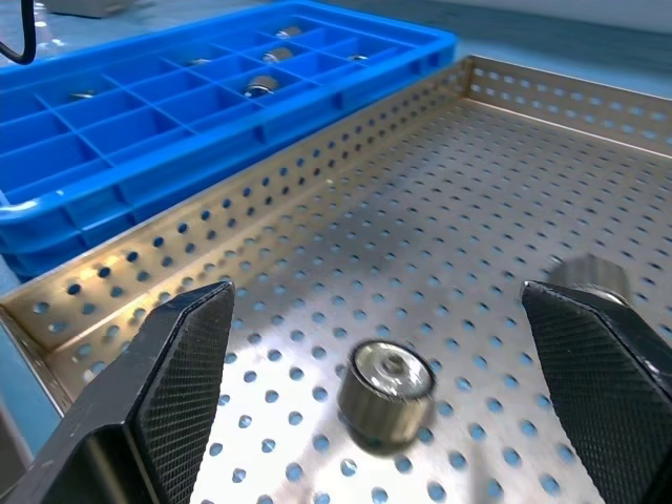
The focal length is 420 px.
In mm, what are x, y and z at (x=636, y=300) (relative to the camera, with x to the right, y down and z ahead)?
(161, 24, 213)

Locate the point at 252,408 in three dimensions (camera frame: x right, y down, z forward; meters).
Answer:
(-0.033, 0.067, 0.177)

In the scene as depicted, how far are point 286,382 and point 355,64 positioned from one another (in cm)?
29.5

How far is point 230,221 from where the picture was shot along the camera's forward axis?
252 millimetres

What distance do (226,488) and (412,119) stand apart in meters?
0.309

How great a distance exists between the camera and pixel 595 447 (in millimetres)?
73

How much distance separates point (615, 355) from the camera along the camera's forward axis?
0.068 meters

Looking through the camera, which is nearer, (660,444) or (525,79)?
(660,444)

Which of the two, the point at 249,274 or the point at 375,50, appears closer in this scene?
the point at 249,274

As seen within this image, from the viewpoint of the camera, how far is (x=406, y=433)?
0.156m

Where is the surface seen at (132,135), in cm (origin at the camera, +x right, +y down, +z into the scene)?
(-14.6, -8.8, 30.6)

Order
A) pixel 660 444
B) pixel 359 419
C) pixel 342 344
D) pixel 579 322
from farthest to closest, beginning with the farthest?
pixel 342 344 → pixel 359 419 → pixel 579 322 → pixel 660 444

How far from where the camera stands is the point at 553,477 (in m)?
0.154

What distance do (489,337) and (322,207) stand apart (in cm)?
13.5

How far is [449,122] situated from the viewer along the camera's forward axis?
1.200 ft

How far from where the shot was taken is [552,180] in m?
0.294

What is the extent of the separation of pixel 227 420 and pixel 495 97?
365mm

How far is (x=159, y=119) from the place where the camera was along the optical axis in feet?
1.007

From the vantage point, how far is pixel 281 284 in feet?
0.757

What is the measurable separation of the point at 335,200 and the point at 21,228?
0.177m

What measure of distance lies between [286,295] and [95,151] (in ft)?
0.532

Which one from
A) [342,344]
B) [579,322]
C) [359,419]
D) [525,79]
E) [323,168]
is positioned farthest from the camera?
[525,79]

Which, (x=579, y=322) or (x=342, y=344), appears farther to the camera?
(x=342, y=344)
